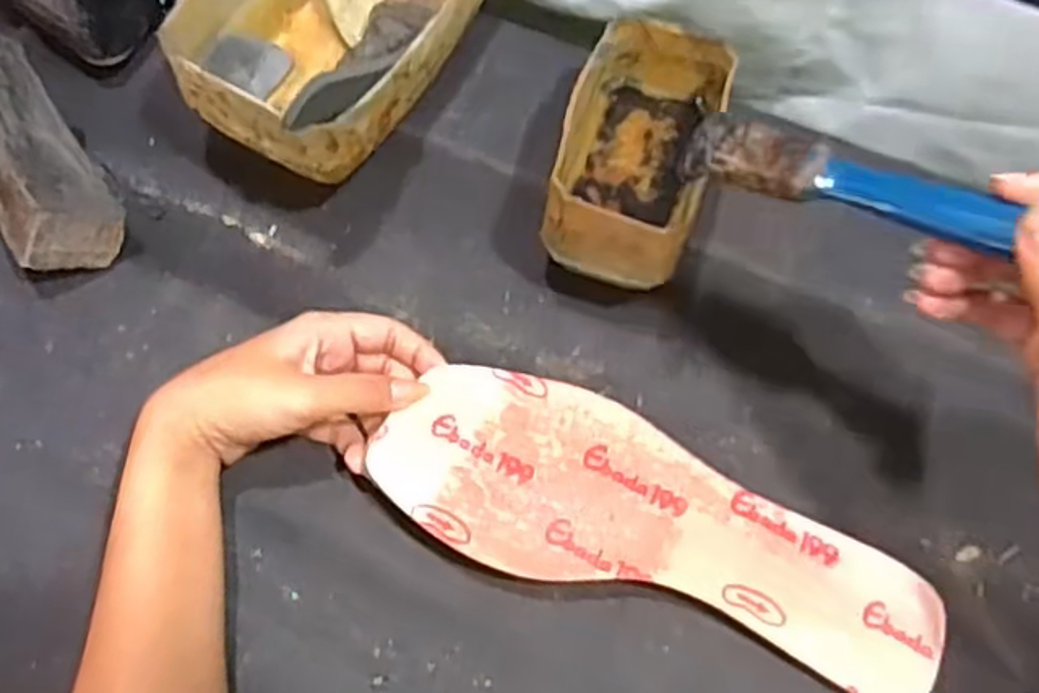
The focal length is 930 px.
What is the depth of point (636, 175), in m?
0.45
